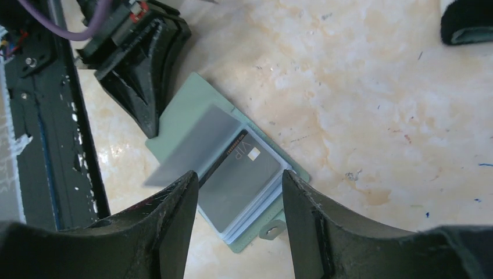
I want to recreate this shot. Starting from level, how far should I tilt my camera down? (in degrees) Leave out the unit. 70
